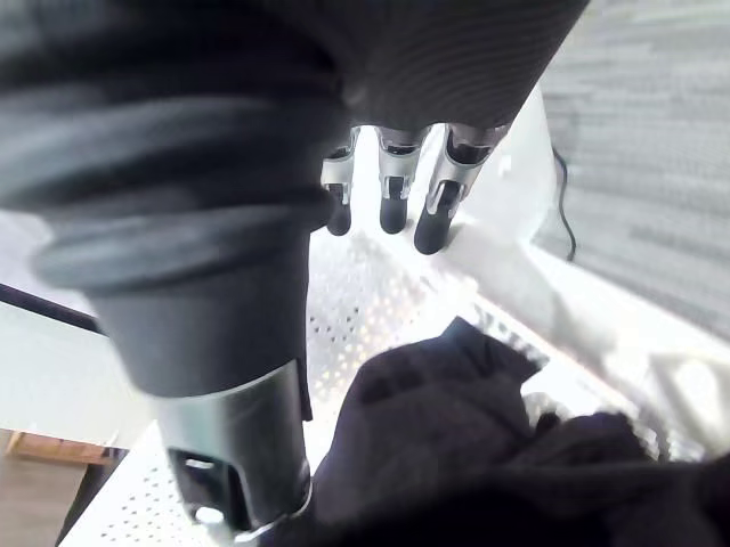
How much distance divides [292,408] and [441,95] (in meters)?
0.073

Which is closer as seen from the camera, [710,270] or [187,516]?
[187,516]

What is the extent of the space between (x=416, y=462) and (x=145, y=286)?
0.456 ft

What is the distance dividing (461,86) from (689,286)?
85.5 centimetres

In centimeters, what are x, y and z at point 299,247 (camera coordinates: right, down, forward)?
(-1.1, -0.7, 6.4)

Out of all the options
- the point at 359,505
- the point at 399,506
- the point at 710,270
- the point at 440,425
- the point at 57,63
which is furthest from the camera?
the point at 710,270

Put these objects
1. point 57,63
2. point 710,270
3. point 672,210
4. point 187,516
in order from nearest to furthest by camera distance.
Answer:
point 57,63 < point 187,516 < point 710,270 < point 672,210

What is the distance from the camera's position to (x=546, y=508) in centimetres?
9.3

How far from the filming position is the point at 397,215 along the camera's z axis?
0.172 m

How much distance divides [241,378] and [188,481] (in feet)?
0.106

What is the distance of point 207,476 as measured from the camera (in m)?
0.078

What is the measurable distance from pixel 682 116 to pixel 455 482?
1236 mm

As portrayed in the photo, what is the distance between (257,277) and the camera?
0.201 ft

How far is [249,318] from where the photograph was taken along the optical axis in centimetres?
6.4

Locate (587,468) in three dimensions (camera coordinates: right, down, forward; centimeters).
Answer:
(6.7, 5.3, 9.9)

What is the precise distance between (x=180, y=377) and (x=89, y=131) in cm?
4.3

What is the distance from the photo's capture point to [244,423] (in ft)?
0.246

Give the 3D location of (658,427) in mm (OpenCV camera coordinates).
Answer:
(177, 83, 199)

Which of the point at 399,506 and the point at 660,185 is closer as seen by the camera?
the point at 399,506

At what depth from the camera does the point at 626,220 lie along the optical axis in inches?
31.66

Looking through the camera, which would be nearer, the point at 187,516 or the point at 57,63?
the point at 57,63

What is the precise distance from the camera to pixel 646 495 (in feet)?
0.296

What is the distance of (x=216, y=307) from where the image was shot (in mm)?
61
